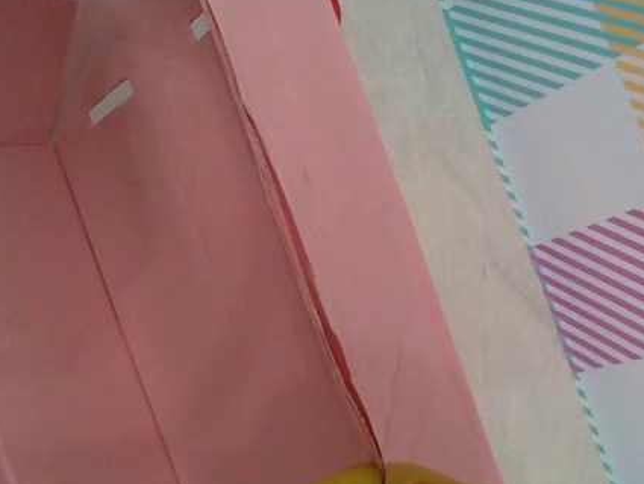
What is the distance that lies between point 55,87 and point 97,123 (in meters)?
0.015

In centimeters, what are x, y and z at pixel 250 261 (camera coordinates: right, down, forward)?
(-1.8, 0.5, 15.5)

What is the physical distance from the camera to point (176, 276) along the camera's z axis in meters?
0.169

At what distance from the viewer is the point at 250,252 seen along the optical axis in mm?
155

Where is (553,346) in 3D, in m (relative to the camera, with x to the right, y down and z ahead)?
(0.139, 0.063, 0.342)

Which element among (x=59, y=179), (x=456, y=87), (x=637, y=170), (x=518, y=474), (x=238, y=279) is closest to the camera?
(x=238, y=279)

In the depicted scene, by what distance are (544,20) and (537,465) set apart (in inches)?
10.41

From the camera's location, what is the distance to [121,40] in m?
0.170

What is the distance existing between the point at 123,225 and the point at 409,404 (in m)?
0.106

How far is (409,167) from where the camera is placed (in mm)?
303

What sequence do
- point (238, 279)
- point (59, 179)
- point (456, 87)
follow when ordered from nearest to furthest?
point (238, 279) → point (59, 179) → point (456, 87)

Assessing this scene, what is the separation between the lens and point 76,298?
174 millimetres

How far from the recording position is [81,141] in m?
0.181

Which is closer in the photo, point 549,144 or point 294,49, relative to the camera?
point 294,49

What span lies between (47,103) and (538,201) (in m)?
0.299

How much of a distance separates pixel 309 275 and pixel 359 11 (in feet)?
0.829

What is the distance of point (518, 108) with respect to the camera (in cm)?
38.4

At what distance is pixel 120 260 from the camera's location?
0.584 feet

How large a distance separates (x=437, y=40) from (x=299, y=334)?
27.5 centimetres

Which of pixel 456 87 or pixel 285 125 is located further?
pixel 456 87

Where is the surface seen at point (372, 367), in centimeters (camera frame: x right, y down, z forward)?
(0.9, 2.3, 10.5)

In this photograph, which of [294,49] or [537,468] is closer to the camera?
[294,49]

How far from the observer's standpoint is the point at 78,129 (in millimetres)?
181
